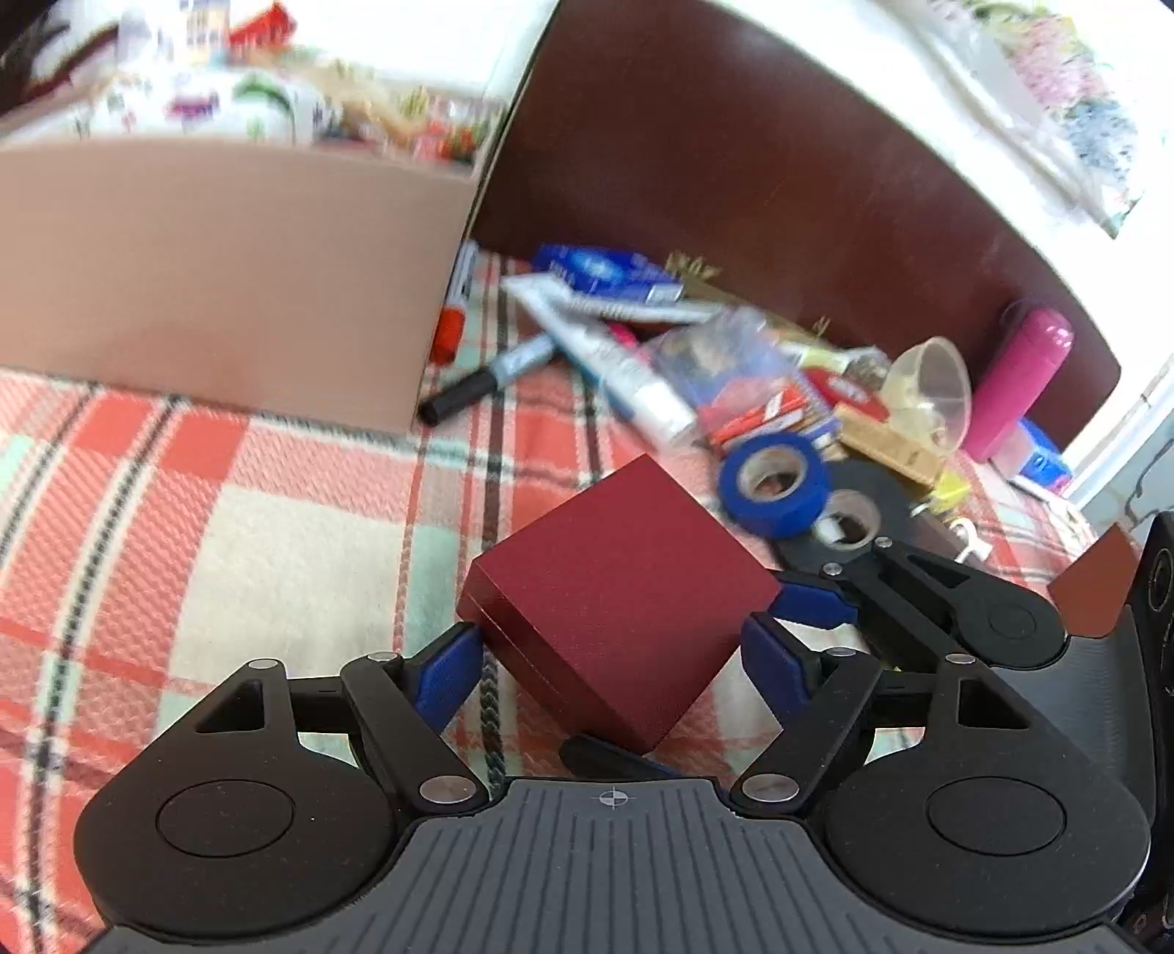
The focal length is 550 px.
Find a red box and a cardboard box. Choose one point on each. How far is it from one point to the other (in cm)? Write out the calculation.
Red box: pixel (621, 595), depth ≈ 15.2 cm
Cardboard box: pixel (219, 271), depth ≈ 15.0 cm
Gap across the image ≈ 18.2 cm
Depth gap = 15.2 - 15.0 = 0.2 cm
Total distance = sqrt(gap across the image^2 + depth gap^2) = sqrt(18.2^2 + 0.2^2) = 18.2 cm
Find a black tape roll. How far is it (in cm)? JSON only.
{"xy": [851, 505], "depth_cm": 27.0}
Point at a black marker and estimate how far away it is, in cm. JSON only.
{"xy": [487, 374], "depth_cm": 25.9}
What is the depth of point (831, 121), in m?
0.332
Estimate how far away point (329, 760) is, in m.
0.061
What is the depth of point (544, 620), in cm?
14.0
